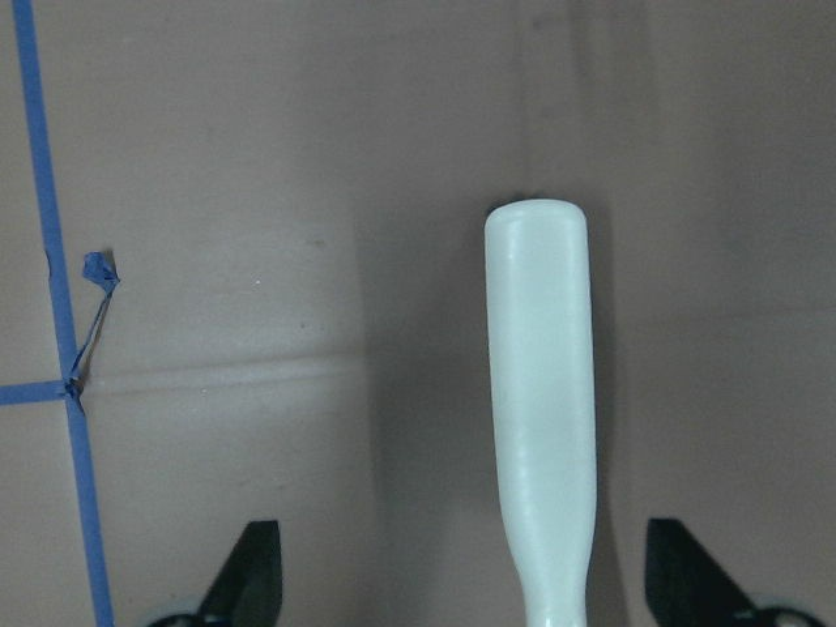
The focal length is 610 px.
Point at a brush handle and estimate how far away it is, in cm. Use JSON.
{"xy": [536, 238], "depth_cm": 22.6}
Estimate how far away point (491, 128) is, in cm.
28.2
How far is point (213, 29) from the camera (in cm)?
28.9
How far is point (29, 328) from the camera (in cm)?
30.9
